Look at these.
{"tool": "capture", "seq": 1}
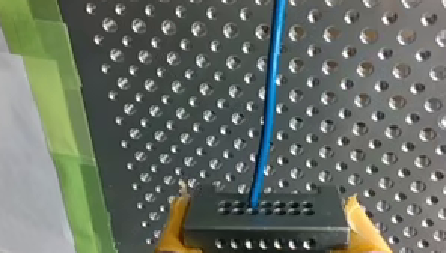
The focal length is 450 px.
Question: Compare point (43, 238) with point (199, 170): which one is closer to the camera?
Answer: point (199, 170)

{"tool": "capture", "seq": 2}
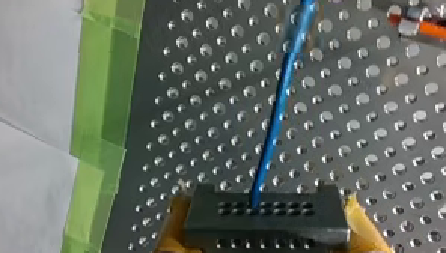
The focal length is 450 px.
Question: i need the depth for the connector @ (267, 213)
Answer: ~12.0cm

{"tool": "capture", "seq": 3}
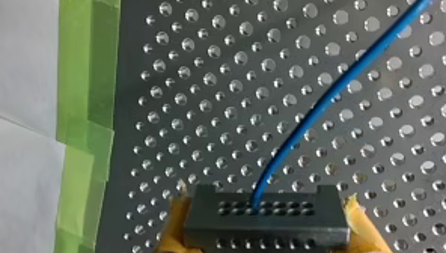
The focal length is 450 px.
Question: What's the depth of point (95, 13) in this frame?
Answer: ~34.6cm

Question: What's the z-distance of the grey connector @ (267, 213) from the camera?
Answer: ~12.0cm

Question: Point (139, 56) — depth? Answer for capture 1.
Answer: ~30.4cm

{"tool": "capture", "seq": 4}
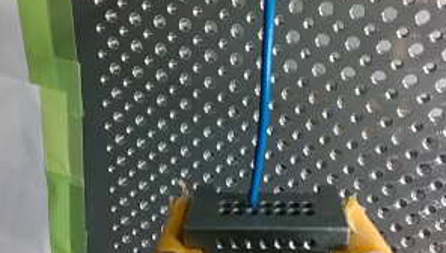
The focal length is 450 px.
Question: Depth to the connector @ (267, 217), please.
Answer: ~11.7cm

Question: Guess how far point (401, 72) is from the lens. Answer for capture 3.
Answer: ~28.3cm

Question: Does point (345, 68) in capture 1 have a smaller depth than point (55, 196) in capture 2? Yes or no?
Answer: yes

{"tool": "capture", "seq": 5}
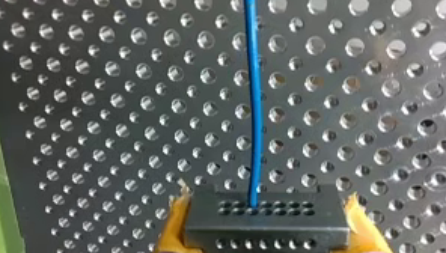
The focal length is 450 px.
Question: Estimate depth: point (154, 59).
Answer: ~26.8cm

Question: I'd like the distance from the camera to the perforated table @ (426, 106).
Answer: ~22.7cm

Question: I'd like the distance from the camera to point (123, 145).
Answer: ~29.9cm

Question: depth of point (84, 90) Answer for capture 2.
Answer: ~38.8cm

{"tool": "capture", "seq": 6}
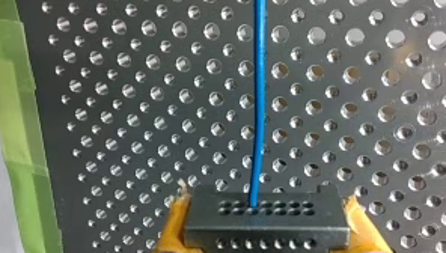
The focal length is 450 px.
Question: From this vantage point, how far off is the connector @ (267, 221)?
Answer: ~11.2cm

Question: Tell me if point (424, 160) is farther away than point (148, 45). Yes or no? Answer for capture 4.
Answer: no

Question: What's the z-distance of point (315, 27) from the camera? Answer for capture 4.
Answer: ~30.1cm

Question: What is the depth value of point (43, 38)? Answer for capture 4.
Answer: ~38.3cm

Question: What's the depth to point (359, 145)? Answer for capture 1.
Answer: ~28.7cm

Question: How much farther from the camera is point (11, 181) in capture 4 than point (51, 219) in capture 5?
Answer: 11.4cm

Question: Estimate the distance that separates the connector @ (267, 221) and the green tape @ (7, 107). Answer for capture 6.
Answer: ~28.7cm

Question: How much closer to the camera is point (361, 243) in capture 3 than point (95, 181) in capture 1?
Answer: 26.3cm

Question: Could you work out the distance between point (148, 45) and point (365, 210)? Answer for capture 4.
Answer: ~20.5cm

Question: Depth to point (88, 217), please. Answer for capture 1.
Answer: ~40.5cm

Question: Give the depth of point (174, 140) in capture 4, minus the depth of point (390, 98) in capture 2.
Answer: 6.8cm

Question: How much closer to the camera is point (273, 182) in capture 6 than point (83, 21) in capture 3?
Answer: 6.6cm

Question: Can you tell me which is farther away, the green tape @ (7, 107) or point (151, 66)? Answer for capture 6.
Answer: the green tape @ (7, 107)

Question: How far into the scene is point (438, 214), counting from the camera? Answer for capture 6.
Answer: ~25.1cm

